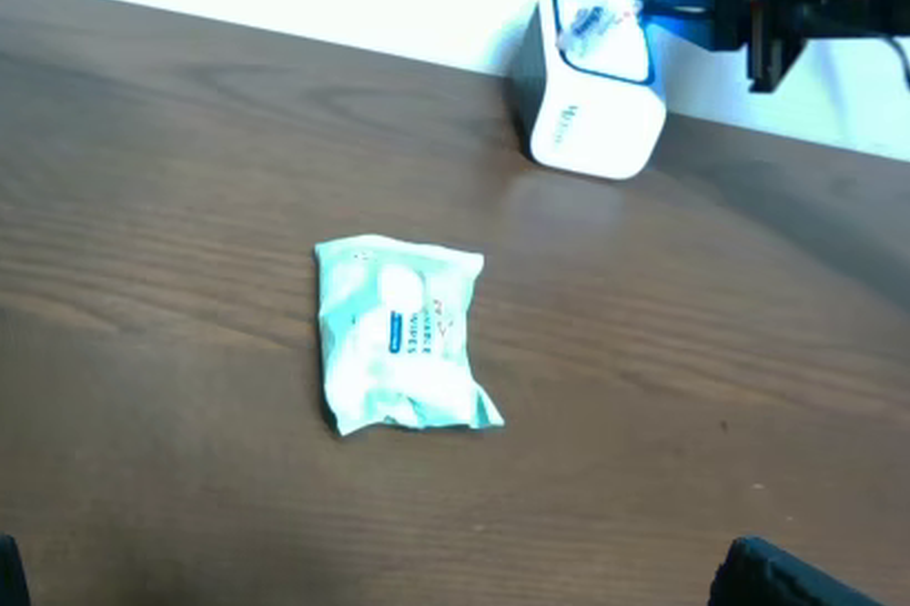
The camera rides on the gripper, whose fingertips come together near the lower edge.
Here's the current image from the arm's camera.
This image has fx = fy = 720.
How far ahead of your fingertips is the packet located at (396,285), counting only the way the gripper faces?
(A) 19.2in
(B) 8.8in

B

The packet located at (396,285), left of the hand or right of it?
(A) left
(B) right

B

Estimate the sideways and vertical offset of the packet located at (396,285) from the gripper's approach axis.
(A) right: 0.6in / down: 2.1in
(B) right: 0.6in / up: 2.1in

A

